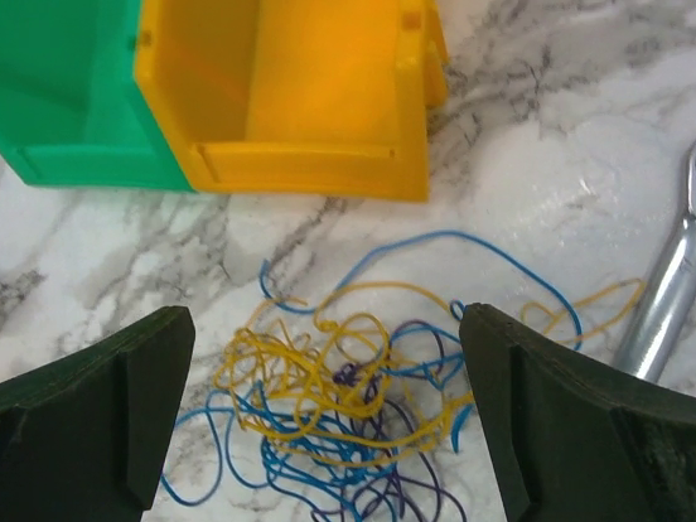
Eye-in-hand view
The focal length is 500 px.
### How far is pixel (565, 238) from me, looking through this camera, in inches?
That's 8.8 inches.

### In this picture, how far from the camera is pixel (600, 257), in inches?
Depth: 8.6 inches.

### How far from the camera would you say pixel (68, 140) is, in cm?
I'd estimate 30.2 centimetres.

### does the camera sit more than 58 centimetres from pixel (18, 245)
no

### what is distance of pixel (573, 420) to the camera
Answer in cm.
Estimated at 8.1 centimetres.

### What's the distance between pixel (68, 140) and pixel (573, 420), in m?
Somewhere around 0.321 metres.

